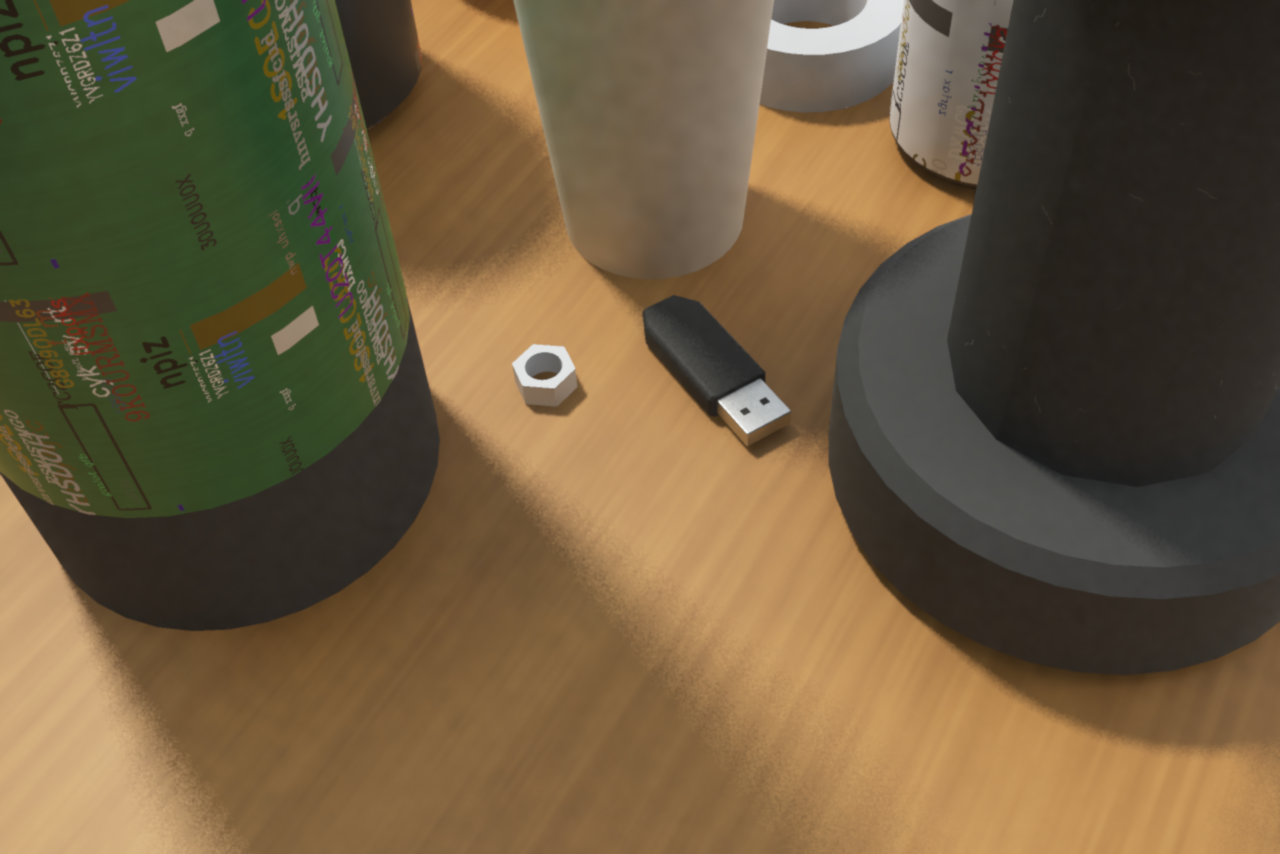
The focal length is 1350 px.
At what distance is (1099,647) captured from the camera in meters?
0.25

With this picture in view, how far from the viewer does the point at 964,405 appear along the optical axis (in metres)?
0.26

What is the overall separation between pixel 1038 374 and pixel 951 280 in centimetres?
5.1

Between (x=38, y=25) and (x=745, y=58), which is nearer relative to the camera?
(x=38, y=25)

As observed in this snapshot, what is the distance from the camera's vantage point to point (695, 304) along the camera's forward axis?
320mm

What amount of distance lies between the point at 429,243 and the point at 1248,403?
0.20m

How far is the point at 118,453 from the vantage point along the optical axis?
0.23 metres

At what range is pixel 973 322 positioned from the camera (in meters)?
0.25

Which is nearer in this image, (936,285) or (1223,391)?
(1223,391)

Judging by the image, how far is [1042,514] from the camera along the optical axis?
0.801 ft

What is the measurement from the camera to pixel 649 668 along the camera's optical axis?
0.877 ft

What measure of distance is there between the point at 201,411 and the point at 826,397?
0.14 m

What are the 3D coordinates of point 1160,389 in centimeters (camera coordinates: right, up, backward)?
(8.8, 0.6, -22.7)

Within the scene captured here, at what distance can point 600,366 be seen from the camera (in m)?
0.32

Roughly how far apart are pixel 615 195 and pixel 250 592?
122mm

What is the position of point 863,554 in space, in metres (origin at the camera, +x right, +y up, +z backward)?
(0.047, -0.027, -0.282)

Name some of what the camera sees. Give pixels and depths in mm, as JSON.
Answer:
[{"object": "nut", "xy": [545, 363], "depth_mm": 316}, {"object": "plug", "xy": [713, 367], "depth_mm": 307}]

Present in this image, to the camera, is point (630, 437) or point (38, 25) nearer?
point (38, 25)
